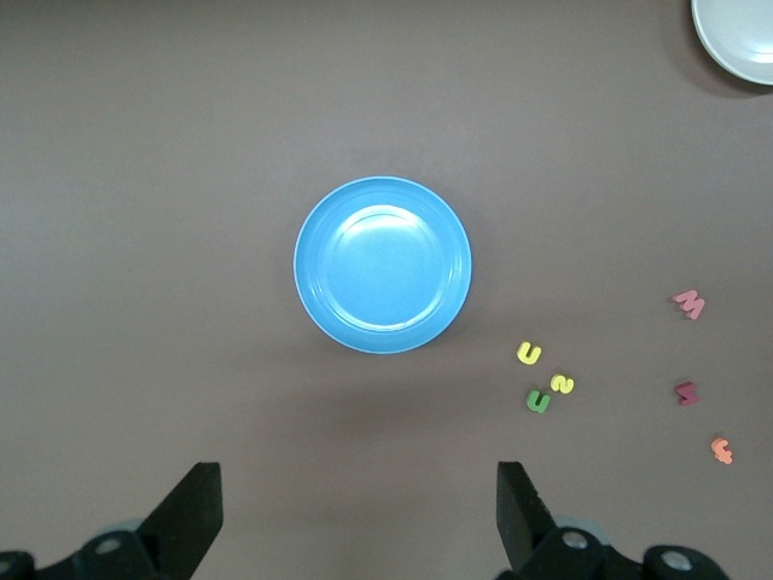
Prompt: Along the gripper's pointing direction, how far is the fingertip plane from the blue plate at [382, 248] in centimeters?
Response: 38.2 centimeters

